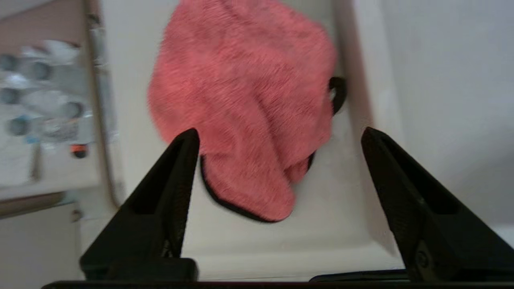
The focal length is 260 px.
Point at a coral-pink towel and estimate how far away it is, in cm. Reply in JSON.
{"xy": [243, 70], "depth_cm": 15.2}
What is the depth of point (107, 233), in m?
0.07
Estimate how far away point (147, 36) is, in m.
0.25
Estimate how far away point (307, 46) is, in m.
0.16
